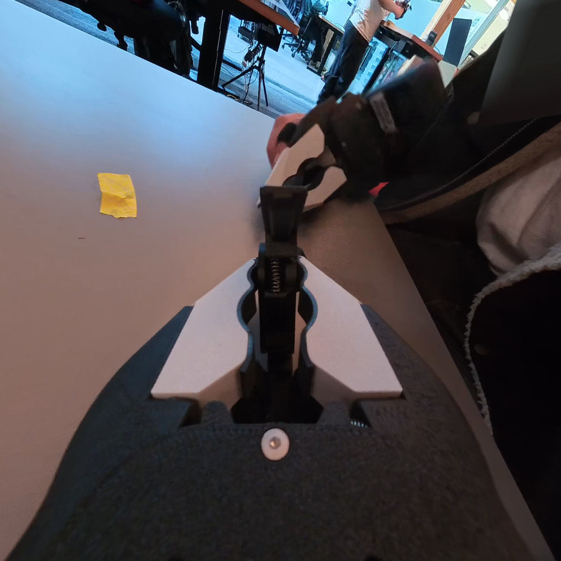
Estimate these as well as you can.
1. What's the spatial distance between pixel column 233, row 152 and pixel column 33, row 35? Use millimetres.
Approximately 278 mm.
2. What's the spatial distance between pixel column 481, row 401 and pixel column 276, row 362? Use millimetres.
Approximately 259 mm.
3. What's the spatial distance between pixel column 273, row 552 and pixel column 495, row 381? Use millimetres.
Approximately 351 mm.
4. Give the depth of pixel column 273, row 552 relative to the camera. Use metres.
Its depth is about 0.037 m.
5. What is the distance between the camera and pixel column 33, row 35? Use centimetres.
It's roughly 29.6 cm from the lens.
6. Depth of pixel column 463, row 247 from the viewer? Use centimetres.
41.8 cm.
